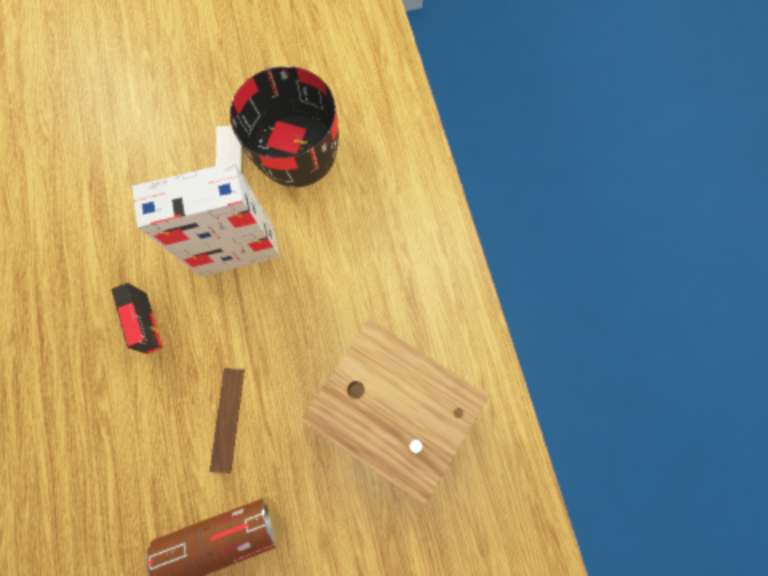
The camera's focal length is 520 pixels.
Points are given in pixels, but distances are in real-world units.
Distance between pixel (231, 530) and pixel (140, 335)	24.0 centimeters
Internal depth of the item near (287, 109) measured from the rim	8.9 centimeters
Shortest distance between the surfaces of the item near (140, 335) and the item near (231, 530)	20.7 centimeters
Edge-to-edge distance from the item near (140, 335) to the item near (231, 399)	8.3 centimeters
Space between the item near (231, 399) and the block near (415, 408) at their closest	8.8 centimeters
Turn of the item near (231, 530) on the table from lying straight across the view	20°
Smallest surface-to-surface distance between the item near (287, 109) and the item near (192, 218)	4.7 centimeters
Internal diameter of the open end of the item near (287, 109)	12.6 centimeters
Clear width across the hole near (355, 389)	1.9 centimeters
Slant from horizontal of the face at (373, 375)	0°
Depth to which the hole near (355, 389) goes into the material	3.1 centimeters
